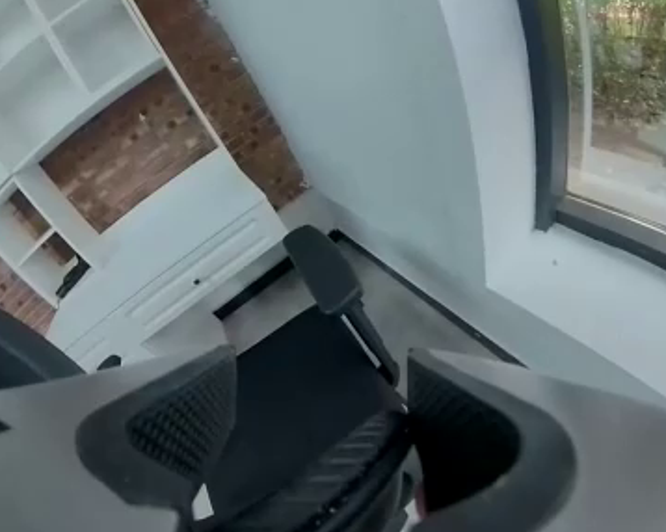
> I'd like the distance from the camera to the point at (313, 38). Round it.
53cm from the camera.
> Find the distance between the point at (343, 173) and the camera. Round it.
Depth: 99cm.
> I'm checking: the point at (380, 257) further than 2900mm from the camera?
no
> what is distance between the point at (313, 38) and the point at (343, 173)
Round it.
Roughly 50cm in a straight line.
